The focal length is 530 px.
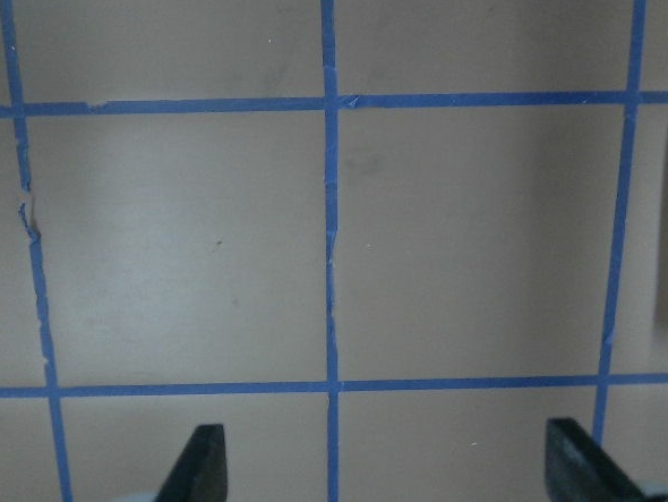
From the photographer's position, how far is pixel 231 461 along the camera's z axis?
1.587 ft

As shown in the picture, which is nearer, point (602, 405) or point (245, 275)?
point (245, 275)

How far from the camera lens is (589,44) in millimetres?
399

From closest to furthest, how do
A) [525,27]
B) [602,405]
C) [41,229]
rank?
[525,27] < [41,229] < [602,405]

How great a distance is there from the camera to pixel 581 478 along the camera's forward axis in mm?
122

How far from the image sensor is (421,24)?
0.395 m

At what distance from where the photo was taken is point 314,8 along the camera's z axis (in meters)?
0.393

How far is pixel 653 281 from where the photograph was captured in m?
0.444

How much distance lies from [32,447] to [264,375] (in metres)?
0.223

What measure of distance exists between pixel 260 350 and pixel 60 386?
18.0 centimetres

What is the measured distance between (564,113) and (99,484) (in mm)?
519

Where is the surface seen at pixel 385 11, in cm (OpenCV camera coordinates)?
(3.9, -18.0, 39.3)

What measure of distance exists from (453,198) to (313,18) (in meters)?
0.177

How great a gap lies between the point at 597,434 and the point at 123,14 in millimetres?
535

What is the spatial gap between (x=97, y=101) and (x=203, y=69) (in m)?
0.086

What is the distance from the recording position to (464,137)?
41.6 cm

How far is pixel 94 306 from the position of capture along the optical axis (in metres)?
0.447

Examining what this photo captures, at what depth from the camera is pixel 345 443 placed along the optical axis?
480 mm

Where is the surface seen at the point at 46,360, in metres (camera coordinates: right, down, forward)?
(-0.248, 0.095, 0.459)

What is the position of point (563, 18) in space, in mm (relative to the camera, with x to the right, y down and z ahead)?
(174, -177, 394)

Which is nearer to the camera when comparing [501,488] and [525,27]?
[525,27]

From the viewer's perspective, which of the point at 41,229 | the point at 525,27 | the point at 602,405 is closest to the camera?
the point at 525,27

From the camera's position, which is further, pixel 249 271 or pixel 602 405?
pixel 602 405
